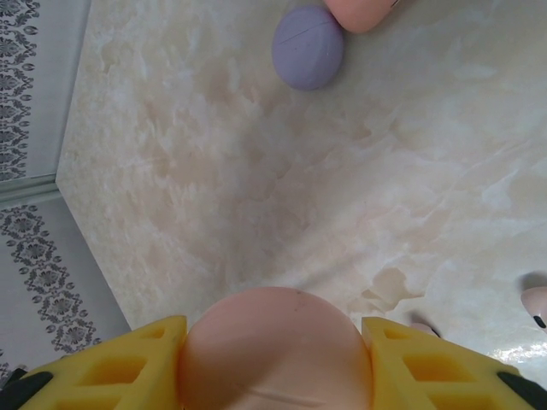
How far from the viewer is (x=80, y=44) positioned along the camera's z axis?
0.456 m

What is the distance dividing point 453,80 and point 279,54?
10.5 cm

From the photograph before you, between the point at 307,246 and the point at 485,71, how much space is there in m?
0.166

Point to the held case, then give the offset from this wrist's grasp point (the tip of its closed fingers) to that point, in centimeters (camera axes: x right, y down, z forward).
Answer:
[273, 359], offset (-0.1, -0.3, -2.0)

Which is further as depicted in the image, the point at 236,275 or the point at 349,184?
the point at 236,275

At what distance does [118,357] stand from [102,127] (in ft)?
1.494

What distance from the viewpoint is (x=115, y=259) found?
0.556m

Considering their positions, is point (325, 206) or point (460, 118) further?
point (325, 206)

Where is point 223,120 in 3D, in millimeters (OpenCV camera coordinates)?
(-44, -77, 296)

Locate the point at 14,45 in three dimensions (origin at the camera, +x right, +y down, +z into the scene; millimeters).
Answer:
(-330, -207, 424)

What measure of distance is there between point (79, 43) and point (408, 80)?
462 millimetres

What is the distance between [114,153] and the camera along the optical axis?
0.451 m

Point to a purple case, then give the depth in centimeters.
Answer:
[308,47], 20.1 centimeters

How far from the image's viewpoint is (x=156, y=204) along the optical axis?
415 millimetres

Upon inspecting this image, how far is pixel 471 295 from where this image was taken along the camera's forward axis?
19.8cm

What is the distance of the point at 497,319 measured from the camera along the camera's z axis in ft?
0.632

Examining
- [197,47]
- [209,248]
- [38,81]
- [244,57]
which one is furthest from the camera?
[38,81]

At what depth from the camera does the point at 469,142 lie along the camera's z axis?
0.582 ft

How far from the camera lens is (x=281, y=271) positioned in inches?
11.86
